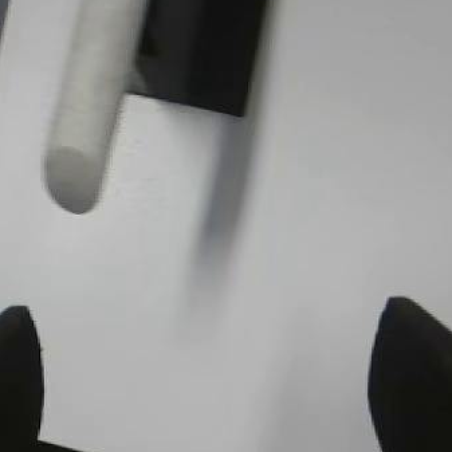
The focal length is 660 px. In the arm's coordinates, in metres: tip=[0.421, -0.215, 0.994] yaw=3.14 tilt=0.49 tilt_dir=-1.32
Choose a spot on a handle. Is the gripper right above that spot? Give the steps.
Handle: pixel (98, 70)
Where the gripper would land: (256, 287)
Error right in the image ≈ -0.020 m
Error up in the image ≈ 0.054 m
Image right, in the arm's axes = (cos(yaw), sin(yaw)) = (cos(3.14), sin(3.14)) = (-1.000, 0.002)
Image up, in the arm's axes = (-sin(yaw), cos(yaw)) = (-0.002, -1.000)
Move = error right × image right + error up × image up = -0.020 × (-1.000, 0.002) + 0.054 × (-0.002, -1.000) = (0.020, -0.054) m
Goal = tip + move = (0.421, -0.215) + (0.020, -0.054) = (0.441, -0.269) m
Distance to move = √(0.020² + (-0.054)²) = 0.058 m
Lined up (within 0.02 m)? 0.058 ≥ 0.02, so no
